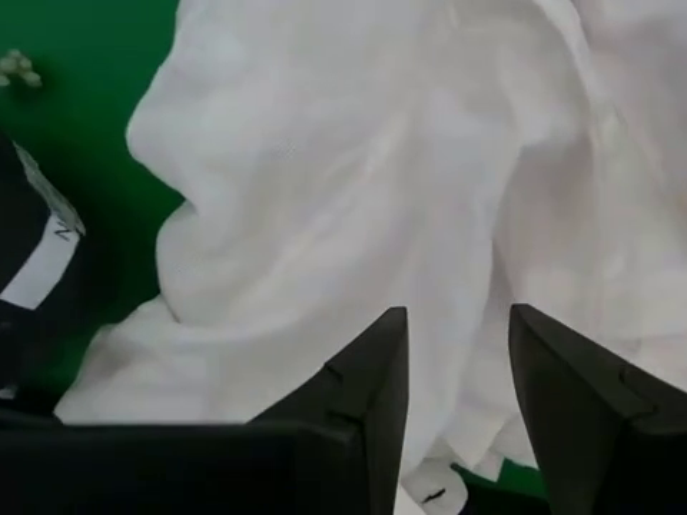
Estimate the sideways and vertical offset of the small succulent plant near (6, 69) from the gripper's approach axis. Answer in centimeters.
17.6 to the left / 6.3 up
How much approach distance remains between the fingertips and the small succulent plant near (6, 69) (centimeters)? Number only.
10.6
